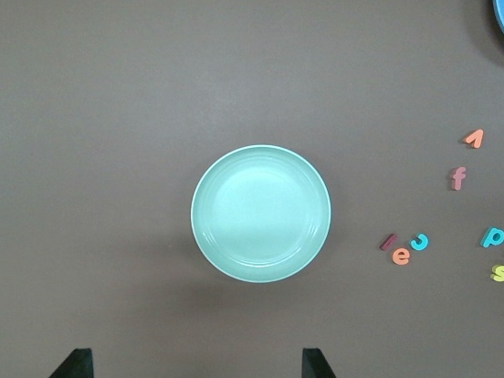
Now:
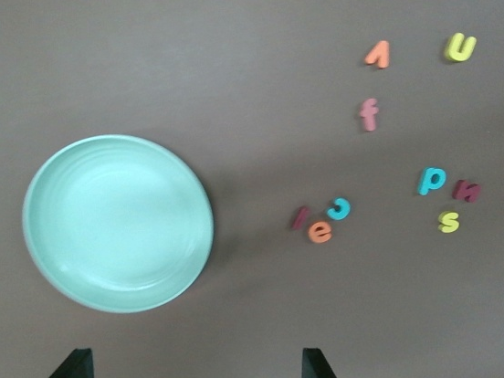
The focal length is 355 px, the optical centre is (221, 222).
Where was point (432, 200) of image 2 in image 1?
[490, 253]
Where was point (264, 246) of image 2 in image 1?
[356, 257]
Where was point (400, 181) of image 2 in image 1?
[469, 232]
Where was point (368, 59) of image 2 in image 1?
[466, 140]
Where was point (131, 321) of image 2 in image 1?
[237, 292]
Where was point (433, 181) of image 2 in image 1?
[494, 238]
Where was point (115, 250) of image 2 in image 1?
[246, 232]
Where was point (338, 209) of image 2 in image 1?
[418, 242]
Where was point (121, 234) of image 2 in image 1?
[255, 221]
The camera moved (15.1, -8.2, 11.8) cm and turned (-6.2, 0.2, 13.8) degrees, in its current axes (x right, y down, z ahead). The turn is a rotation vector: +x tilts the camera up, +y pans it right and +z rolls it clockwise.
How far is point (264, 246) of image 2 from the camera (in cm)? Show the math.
Same point in image 1: (356, 257)
Lens distortion: small
With the camera's turn undone = (356, 257) rotated by (6.2, -0.2, -13.8) degrees = (354, 186)
Parallax in x = 354 - 264 = 90 px
Pixels from centre = 354 - 221 = 133 px
Depth = (focal length * move right - pixels from centre * move ahead) / parallax = (355 * 15.1 - 133 * 11.8) / 90 = (5360.5 - 1569.4) / 90 = 3791.1 / 90 = 42.1 cm
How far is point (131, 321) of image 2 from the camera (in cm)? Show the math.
Same point in image 1: (237, 292)
Lens distortion: small
With the camera's turn undone = (237, 292) rotated by (6.2, -0.2, -13.8) degrees = (247, 248)
Parallax in x = 247 - 131 = 116 px
Pixels from centre = 247 - 221 = 26 px
Depth = (focal length * move right - pixels from centre * move ahead) / parallax = (355 * 15.1 - 26 * 11.8) / 116 = (5360.5 - 306.8) / 116 = 5053.7 / 116 = 43.6 cm
